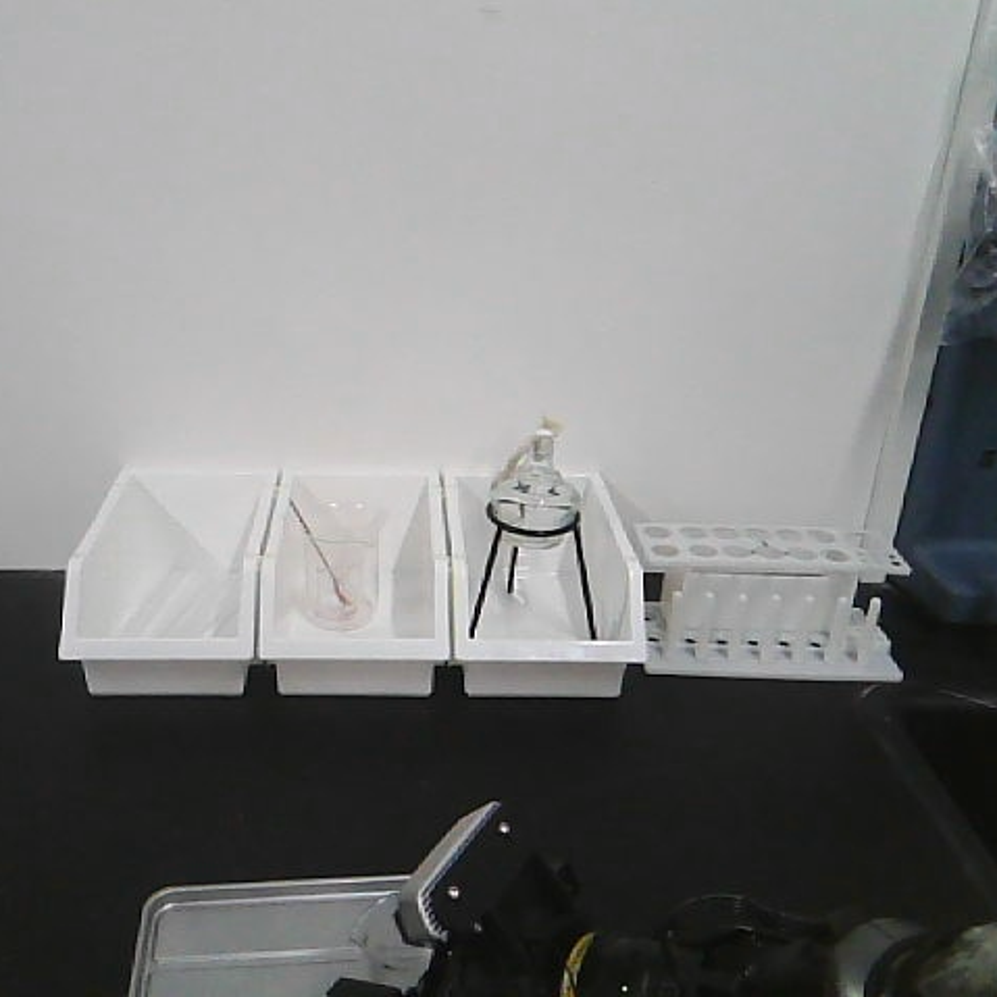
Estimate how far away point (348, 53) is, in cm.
85.5
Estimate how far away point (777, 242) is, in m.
0.921
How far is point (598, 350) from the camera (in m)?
0.950
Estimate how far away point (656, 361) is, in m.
0.954
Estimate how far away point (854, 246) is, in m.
0.915
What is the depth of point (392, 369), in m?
0.964
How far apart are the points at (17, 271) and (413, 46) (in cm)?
40.2
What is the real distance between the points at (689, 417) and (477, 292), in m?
0.240
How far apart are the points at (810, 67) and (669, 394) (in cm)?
29.7
